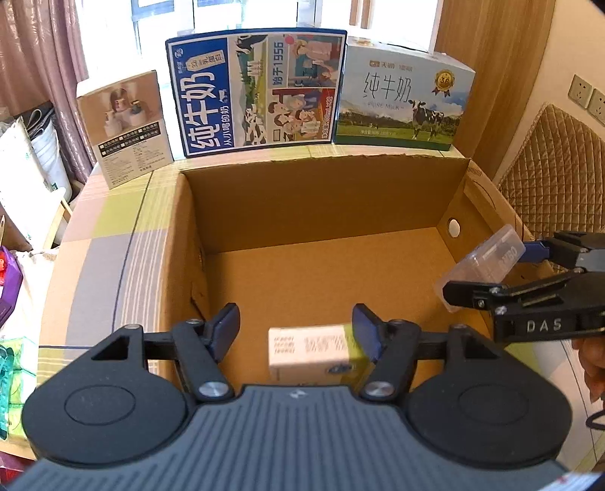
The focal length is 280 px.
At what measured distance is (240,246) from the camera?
31.7 centimetres

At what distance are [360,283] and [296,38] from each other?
338 mm

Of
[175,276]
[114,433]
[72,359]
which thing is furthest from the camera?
[72,359]

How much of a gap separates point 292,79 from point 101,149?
1.046 feet

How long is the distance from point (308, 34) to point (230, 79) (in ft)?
0.427

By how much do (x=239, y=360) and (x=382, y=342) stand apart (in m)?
0.189

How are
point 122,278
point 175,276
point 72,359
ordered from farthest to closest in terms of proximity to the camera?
point 122,278
point 72,359
point 175,276

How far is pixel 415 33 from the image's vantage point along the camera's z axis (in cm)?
45.9

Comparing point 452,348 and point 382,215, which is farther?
point 382,215

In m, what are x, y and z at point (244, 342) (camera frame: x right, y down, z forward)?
(-0.052, 0.094, 0.252)

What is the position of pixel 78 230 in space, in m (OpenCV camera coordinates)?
(-0.328, -0.016, 0.324)

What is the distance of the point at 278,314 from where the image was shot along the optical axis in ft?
0.894

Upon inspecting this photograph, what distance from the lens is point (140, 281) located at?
286 mm

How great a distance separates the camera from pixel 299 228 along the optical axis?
1.037ft

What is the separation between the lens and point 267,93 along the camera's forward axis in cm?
38.0

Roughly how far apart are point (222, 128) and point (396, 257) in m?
0.323

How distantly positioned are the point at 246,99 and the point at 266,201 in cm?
20.7

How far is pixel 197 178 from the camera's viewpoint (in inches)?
9.54

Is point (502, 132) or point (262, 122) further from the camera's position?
point (502, 132)

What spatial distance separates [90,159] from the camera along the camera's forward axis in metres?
1.233

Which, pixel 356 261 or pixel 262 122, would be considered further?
pixel 262 122

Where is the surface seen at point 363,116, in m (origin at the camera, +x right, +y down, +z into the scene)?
(0.109, -0.210, 0.432)

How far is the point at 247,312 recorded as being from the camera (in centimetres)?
27.2
